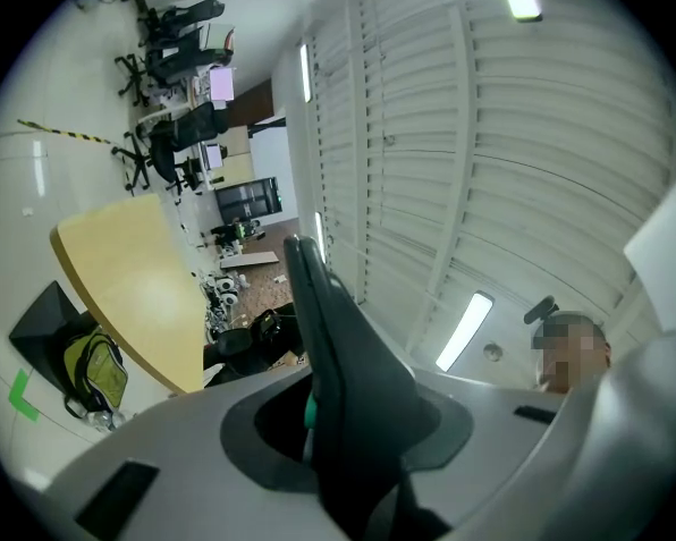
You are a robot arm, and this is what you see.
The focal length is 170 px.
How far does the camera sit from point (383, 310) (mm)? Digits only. 3241
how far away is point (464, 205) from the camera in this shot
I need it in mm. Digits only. 1404
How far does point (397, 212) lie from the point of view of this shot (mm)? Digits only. 2226
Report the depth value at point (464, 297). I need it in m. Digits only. 1.720
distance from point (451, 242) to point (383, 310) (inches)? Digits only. 78.7
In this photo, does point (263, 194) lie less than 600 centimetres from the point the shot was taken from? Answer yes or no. no
